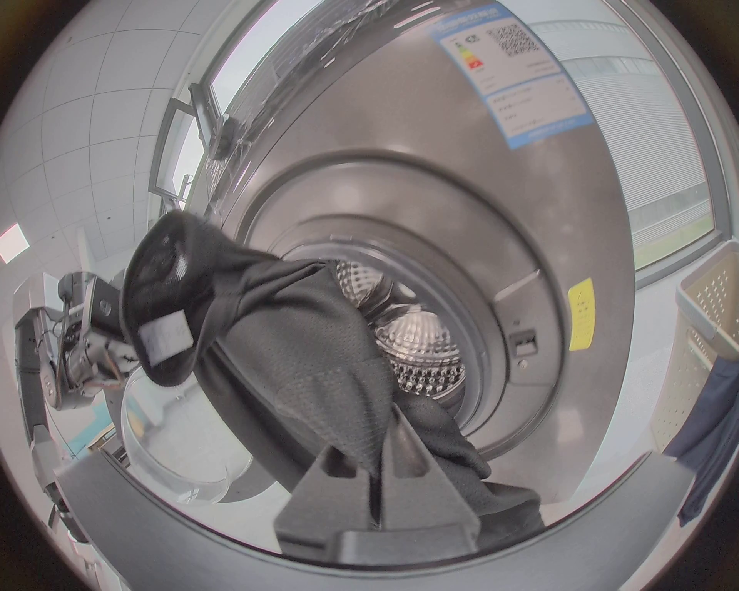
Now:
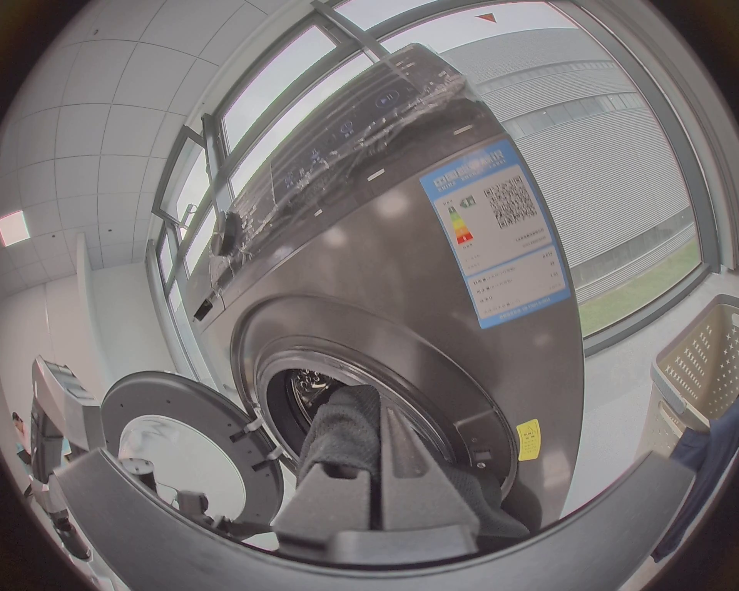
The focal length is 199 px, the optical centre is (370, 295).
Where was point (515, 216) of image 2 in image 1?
[520, 49]
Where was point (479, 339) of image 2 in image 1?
[511, 162]
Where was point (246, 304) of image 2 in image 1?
[248, 199]
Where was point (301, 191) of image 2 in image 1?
[305, 58]
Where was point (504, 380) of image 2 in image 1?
[548, 216]
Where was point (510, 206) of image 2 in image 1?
[513, 42]
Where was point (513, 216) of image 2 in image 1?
[518, 49]
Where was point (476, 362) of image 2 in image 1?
[513, 193]
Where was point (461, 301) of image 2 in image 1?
[484, 121]
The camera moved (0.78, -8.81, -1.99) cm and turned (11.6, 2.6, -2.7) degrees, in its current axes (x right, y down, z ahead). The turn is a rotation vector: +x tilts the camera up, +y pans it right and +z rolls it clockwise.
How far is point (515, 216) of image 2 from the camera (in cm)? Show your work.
Match in image 1: (520, 49)
Lens distortion: too large to triangulate
Depth ≈ 10.3 cm
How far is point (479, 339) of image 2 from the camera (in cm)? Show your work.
Match in image 1: (511, 162)
Lens distortion: too large to triangulate
Depth ≈ 12.9 cm
